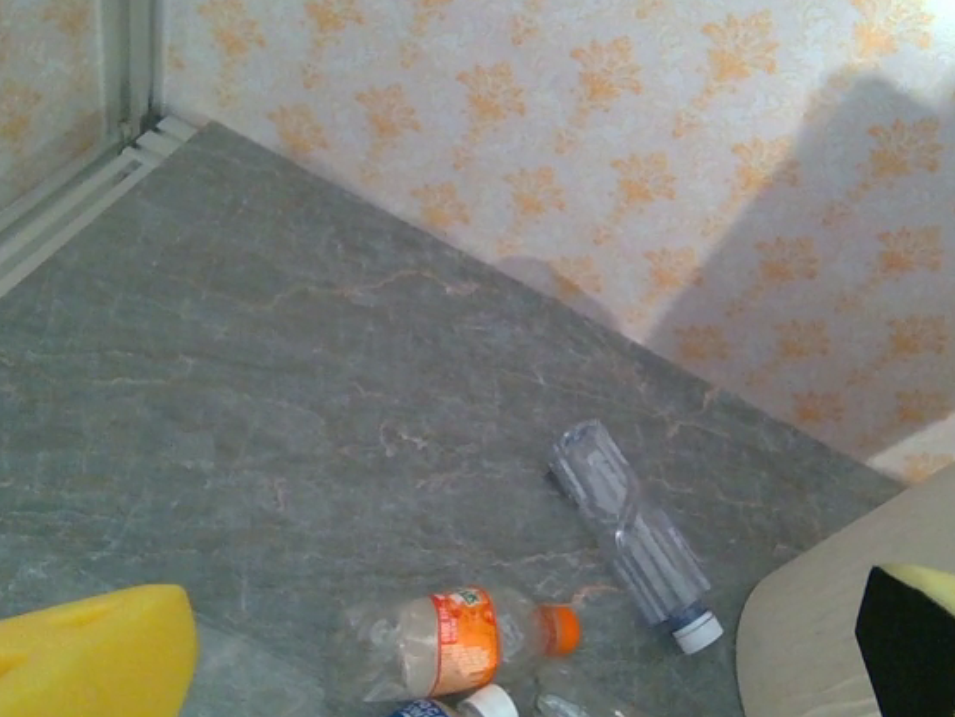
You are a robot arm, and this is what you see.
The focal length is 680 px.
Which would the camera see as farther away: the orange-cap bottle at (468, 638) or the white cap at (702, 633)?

The white cap is farther.

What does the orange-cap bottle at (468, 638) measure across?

About 5.5 cm across.

